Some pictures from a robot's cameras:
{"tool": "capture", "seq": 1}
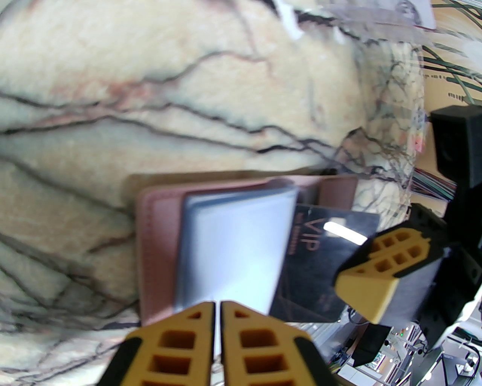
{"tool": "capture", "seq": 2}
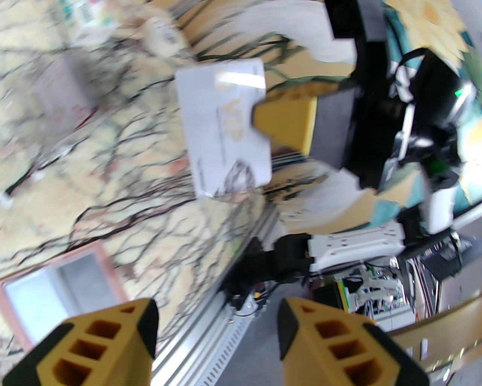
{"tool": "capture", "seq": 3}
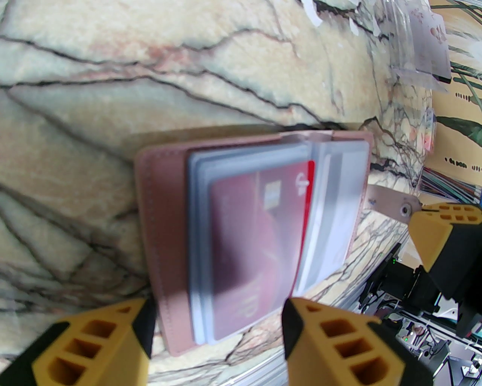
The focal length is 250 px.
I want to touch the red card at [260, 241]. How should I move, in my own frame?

I'd say 2.3 centimetres to the right, 1.7 centimetres up and 1.7 centimetres forward.

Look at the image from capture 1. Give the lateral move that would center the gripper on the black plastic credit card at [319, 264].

It's 6.4 centimetres to the right.

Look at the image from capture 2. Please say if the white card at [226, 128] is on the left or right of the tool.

My answer: right.

